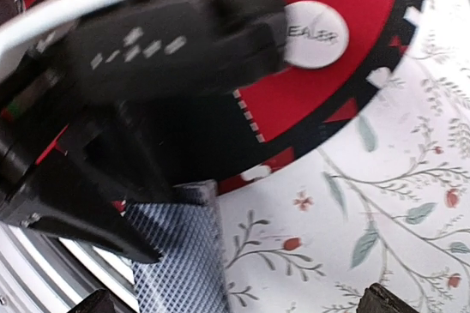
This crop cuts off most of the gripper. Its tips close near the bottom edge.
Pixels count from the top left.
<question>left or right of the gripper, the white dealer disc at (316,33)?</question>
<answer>Right</answer>
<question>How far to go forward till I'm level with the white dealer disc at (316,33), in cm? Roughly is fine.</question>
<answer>Around 12 cm</answer>
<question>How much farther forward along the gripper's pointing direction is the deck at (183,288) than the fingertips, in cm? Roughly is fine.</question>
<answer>Around 4 cm</answer>
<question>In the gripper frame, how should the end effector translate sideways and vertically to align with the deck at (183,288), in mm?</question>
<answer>Left 29 mm; down 39 mm</answer>
